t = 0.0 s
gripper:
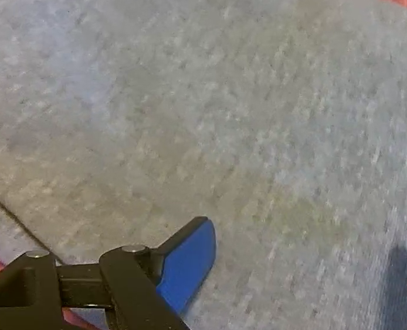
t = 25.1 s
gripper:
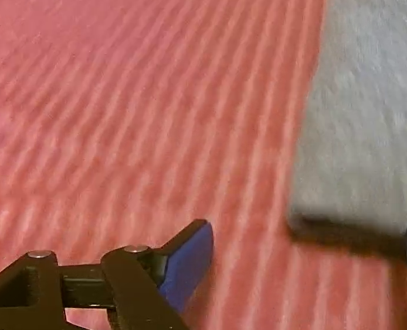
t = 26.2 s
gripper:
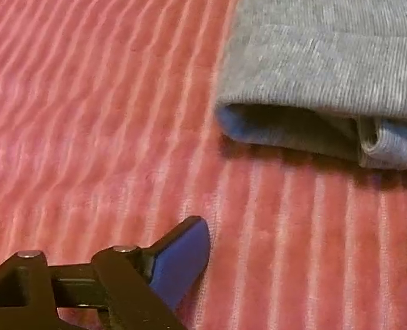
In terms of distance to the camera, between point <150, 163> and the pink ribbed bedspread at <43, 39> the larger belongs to the pink ribbed bedspread at <43, 39>.
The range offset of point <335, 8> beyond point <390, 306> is 1.1 inches.
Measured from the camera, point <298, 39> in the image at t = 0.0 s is 8.6 inches away.
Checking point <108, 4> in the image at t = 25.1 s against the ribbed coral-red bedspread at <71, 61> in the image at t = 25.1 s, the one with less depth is the ribbed coral-red bedspread at <71, 61> in the image at t = 25.1 s.
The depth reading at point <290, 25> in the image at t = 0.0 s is 8.8 inches.
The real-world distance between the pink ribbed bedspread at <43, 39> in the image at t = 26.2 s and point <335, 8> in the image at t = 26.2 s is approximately 6.4 inches.
